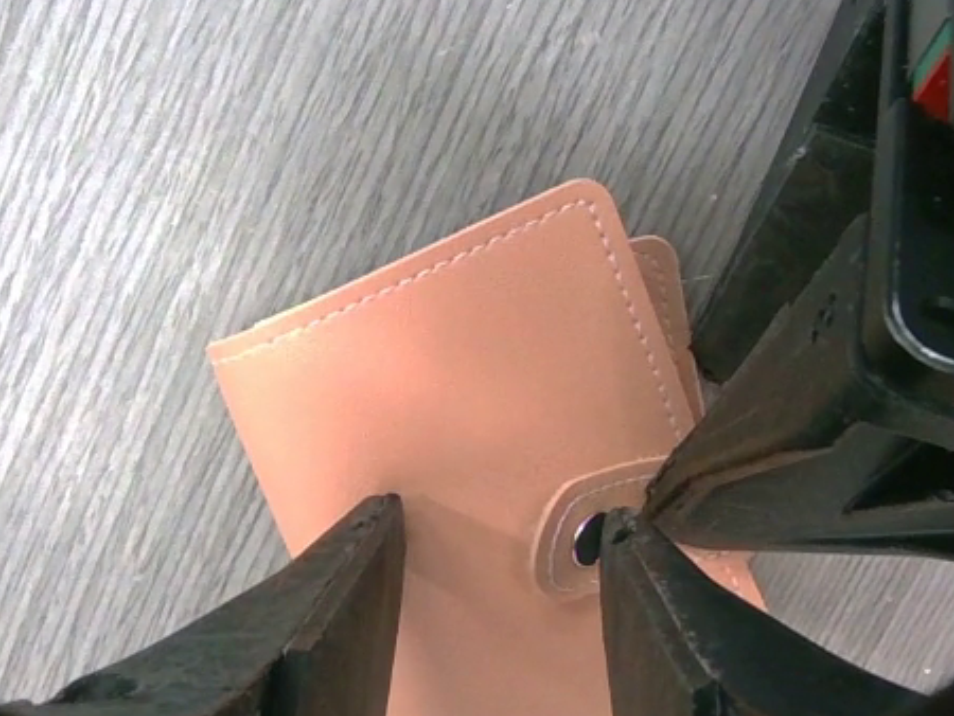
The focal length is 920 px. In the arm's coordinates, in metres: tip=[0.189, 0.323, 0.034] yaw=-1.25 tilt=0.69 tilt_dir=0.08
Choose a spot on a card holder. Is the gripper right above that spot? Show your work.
Card holder: at (475, 384)
Where the gripper would land: (494, 526)
Error right in the image ≈ -0.003 m
Error up in the image ≈ 0.023 m
Image right, in the arm's axes = (cos(yaw), sin(yaw)) = (cos(-1.25), sin(-1.25)) = (0.315, -0.949)
Image up, in the arm's axes = (-sin(yaw), cos(yaw)) = (0.949, 0.315)
Move = error right * image right + error up * image up = -0.003 * (0.315, -0.949) + 0.023 * (0.949, 0.315) = (0.021, 0.010) m
New position = tip + move = (0.189, 0.323) + (0.021, 0.010) = (0.210, 0.333) m
Distance to move = sqrt(0.021^2 + 0.010^2) = 0.023 m
Lined up (within 0.02 m)? 0.023 >= 0.02, so no
